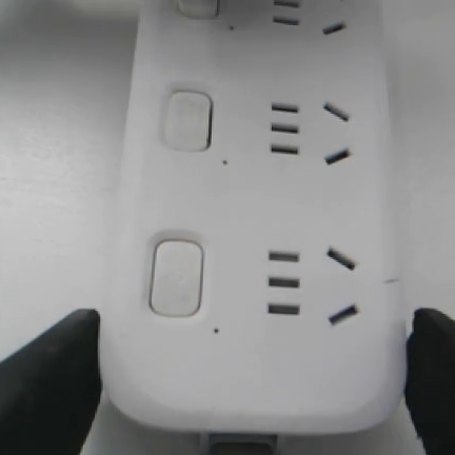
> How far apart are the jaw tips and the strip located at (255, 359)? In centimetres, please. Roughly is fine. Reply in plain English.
The gap between the jaw tips and the strip is about 1 centimetre.
